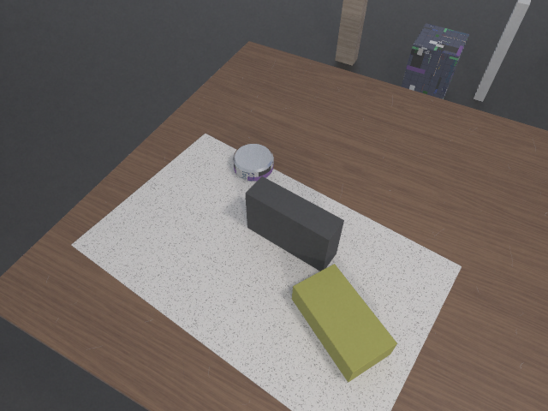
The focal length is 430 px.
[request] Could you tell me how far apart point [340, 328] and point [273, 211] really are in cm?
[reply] 22
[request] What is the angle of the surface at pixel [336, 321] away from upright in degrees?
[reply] 90
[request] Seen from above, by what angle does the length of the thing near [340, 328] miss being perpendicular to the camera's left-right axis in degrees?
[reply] 32
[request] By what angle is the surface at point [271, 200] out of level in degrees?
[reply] 1
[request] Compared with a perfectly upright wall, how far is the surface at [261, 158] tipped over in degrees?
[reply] 90
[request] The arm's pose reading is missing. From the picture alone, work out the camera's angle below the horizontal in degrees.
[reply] 51
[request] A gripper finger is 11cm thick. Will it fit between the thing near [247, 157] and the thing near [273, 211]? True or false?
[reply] false
